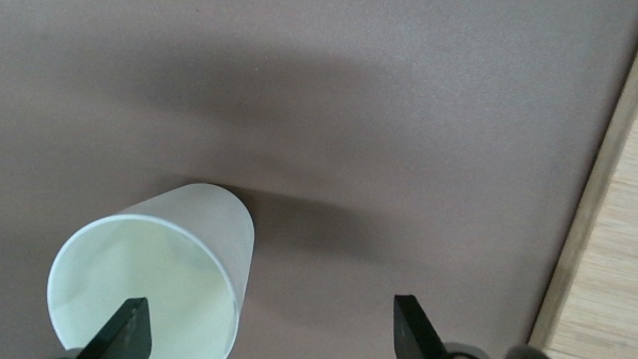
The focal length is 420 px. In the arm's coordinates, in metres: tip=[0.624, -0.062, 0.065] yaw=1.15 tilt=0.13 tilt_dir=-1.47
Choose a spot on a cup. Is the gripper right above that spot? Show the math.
Cup: at (175, 250)
Going straight down, the gripper lands at: (291, 237)
Offset right in the image ≈ -0.067 m
Offset up in the image ≈ -0.010 m
Image right, in the arm's axes = (cos(yaw), sin(yaw)) = (cos(1.15), sin(1.15)) = (0.408, 0.913)
Image up, in the arm's axes = (-sin(yaw), cos(yaw)) = (-0.913, 0.408)
Move = offset right × image right + offset up × image up = -0.067 × (0.408, 0.913) + (-0.010) × (-0.913, 0.408) = (-0.018, -0.065) m
Goal = tip + move = (0.624, -0.062) + (-0.018, -0.065) = (0.606, -0.127) m
Distance to move = √((-0.018)² + (-0.065)²) = 0.067 m
Lined up (within 0.02 m)? 0.067 ≥ 0.02, so no
